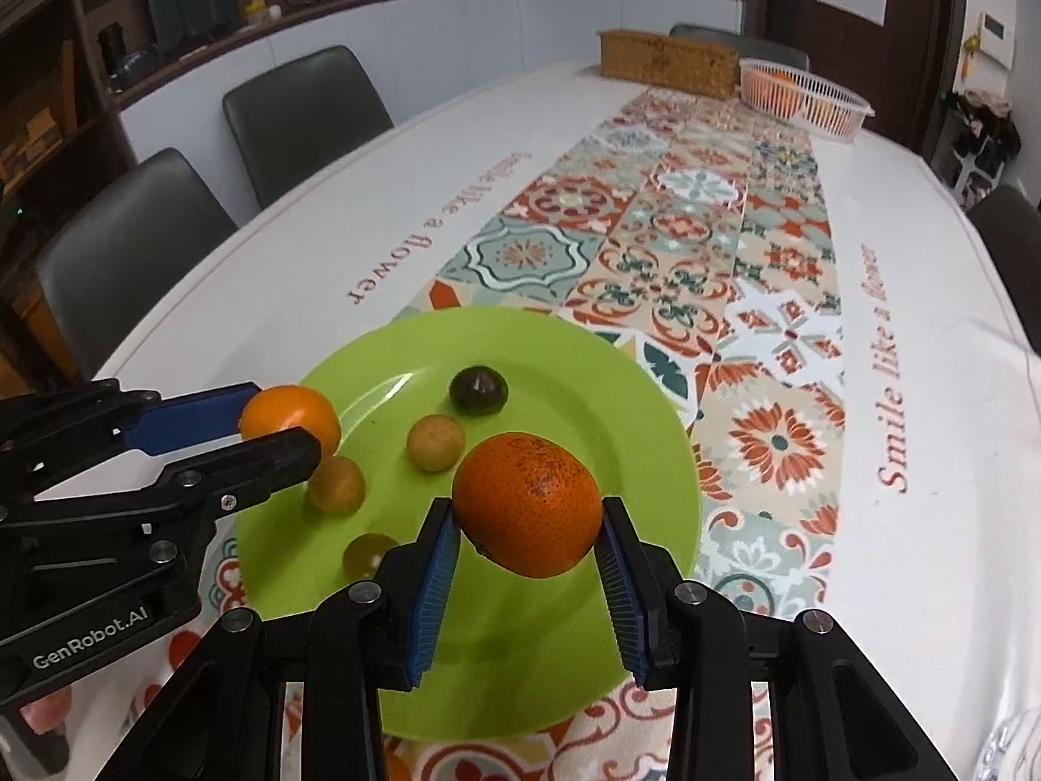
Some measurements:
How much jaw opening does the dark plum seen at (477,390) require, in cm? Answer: 3.0 cm, roughly.
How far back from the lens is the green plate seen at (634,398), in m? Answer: Roughly 0.211 m.
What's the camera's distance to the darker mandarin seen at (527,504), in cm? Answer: Close to 10.1 cm.
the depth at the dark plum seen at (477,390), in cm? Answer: I'd say 21.4 cm.
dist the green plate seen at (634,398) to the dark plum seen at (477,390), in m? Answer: Looks like 0.076 m.
